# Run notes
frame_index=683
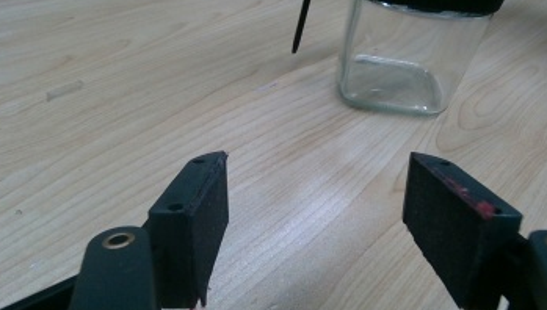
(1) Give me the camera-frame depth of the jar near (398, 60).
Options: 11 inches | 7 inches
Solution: 7 inches
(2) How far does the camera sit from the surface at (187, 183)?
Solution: 3 inches
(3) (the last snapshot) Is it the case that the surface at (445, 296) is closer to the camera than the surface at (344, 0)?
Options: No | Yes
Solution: Yes
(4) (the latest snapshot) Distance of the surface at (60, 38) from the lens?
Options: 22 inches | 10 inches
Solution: 10 inches
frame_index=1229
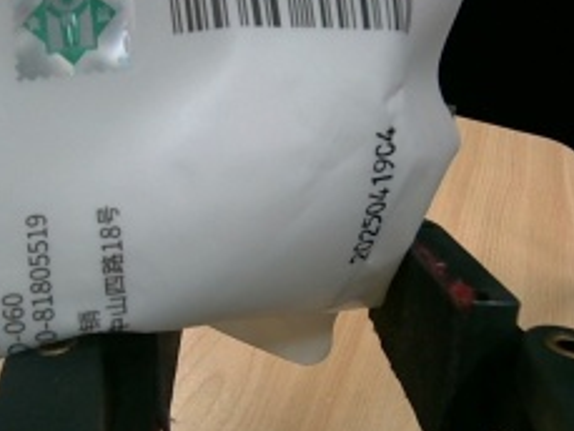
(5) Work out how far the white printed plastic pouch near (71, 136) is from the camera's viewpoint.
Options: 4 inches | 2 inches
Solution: 2 inches
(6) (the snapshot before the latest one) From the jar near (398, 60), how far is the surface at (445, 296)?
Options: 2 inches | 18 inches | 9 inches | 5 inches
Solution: 5 inches
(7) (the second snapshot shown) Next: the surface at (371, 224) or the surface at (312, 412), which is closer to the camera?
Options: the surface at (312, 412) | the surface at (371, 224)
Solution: the surface at (371, 224)
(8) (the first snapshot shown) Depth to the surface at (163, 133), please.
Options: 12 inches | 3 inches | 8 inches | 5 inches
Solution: 8 inches
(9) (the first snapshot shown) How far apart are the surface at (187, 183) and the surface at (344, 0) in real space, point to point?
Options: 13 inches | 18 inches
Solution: 13 inches
